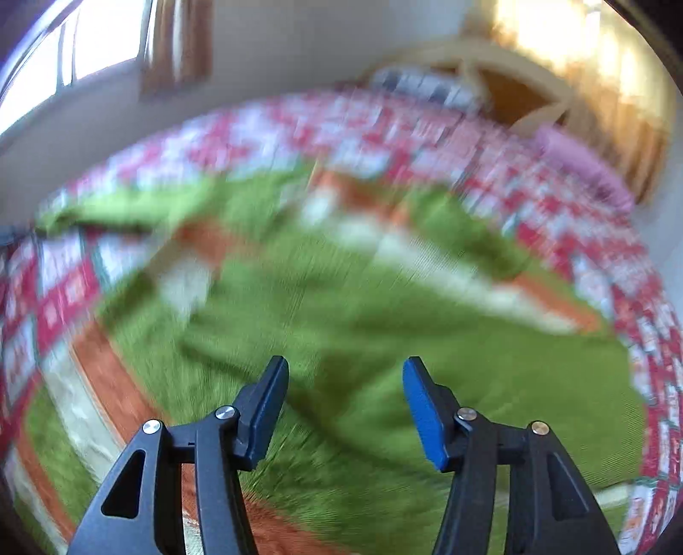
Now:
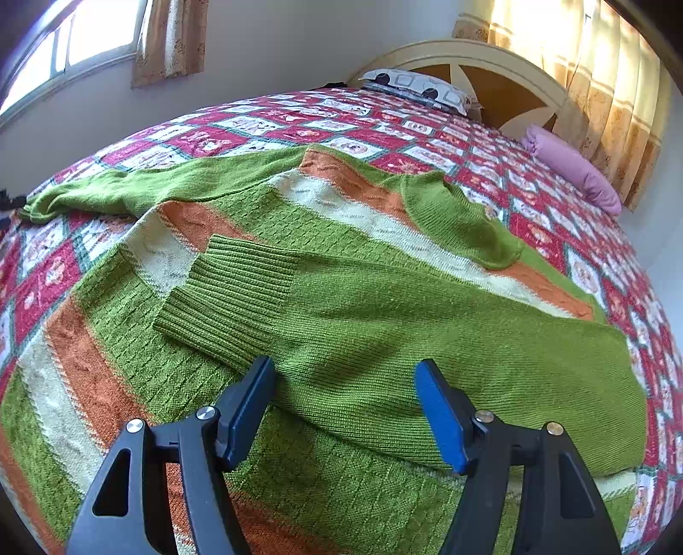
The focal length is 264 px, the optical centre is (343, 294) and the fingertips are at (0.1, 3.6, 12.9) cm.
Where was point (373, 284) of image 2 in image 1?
[378, 300]
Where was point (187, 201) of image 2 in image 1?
[201, 219]
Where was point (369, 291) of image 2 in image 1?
[375, 306]
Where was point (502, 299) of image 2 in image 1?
[499, 315]
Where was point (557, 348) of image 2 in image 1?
[556, 362]
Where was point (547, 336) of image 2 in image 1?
[546, 350]
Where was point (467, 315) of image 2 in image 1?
[468, 329]
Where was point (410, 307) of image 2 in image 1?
[413, 322]
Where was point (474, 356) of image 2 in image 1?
[473, 368]
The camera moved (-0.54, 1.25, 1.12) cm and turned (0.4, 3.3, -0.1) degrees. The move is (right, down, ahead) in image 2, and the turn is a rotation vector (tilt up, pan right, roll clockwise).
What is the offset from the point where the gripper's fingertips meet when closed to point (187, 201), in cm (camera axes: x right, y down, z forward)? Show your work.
Match in image 1: (201, 219)
Lens distortion: too large to triangulate
Estimated depth ≈ 17.1 cm
Right of the camera ≈ -12.3 cm
Down from the camera ≈ -7.3 cm
Offset = (right, down, depth) - fingertips = (-12.3, -7.3, 17.1) - (0.1, 3.6, 12.9) = (-12.4, -10.9, 4.2) cm
Would closing now pinch that exact spot? no
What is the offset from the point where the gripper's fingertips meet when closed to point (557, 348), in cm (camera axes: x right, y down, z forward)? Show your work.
Match in image 1: (556, 362)
Lens distortion: large, but it mostly cancels out here
Corrected for the turn = (556, 362) rotated by (-0.4, -3.3, 0.1) degrees = (532, 361)
Disparity in x = 532 - 557 = -25 px
Pixels from centre = 532 - 343 = 189 px
Depth = (focal length · move right - pixels from centre · move ahead) / disparity = (264 · (-0.54) - 189 · 1.12) / (-25) = (-142.56 - 211.68) / (-25) = -354.24 / (-25) = 14.2 cm
Right of the camera ≈ 15.6 cm
Down from the camera ≈ 3.9 cm
Offset = (right, down, depth) - fingertips = (15.6, 3.9, 14.2) - (0.1, 3.6, 12.9) = (15.5, 0.3, 1.3) cm
Would closing now pinch that exact spot? no
